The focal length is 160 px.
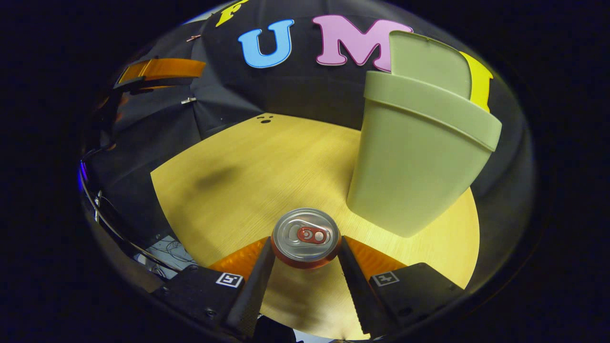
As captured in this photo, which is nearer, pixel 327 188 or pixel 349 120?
pixel 327 188

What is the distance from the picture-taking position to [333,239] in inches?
4.65

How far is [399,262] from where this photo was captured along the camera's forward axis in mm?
78

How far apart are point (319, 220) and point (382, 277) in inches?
3.13

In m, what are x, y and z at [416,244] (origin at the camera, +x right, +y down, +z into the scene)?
(0.227, 0.158, 0.219)

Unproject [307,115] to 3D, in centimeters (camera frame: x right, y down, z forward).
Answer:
(1.3, -33.3, 68.0)

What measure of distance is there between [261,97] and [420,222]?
865 millimetres

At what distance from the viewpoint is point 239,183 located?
370 millimetres

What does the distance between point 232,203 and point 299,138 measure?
35.3cm

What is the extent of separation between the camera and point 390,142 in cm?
17.4

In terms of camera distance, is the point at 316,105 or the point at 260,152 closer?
the point at 260,152

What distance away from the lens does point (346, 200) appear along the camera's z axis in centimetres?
32.6

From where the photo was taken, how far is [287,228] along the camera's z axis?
0.123 metres

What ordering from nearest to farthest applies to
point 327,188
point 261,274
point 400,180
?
point 261,274 → point 400,180 → point 327,188

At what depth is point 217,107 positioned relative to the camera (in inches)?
28.09

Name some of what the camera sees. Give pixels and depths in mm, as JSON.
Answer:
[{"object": "garbage bin", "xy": [414, 157], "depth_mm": 159}]

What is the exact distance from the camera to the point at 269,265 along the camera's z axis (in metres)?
0.107

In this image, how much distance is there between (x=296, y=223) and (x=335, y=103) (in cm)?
58.9
